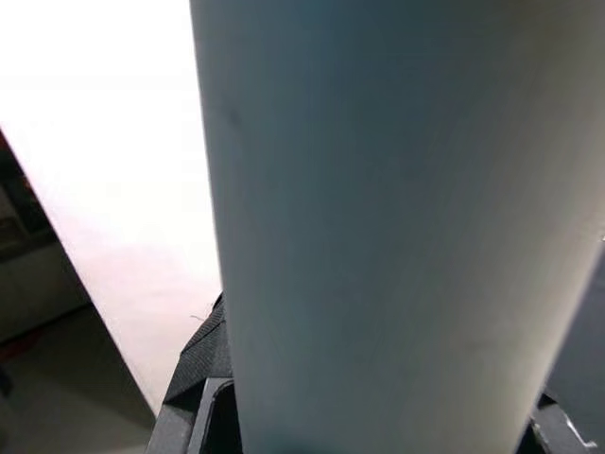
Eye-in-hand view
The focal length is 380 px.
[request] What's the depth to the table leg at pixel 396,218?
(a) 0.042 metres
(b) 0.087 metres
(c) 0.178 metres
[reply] a
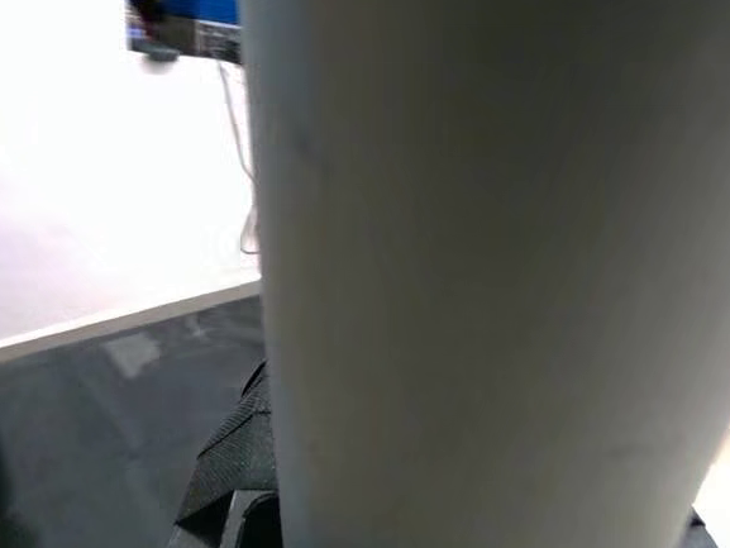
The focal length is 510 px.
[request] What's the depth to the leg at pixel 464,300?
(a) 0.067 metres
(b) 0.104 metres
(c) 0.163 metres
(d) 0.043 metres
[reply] d
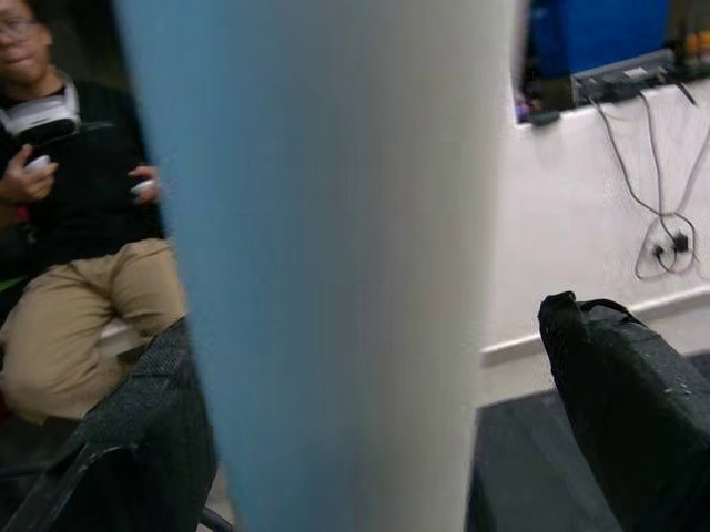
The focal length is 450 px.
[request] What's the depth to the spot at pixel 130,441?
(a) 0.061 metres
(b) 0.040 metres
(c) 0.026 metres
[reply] a
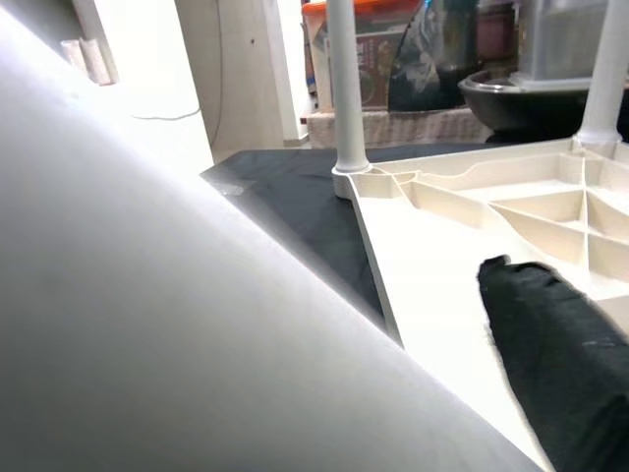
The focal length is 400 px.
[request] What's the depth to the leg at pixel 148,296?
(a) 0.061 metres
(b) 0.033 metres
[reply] a
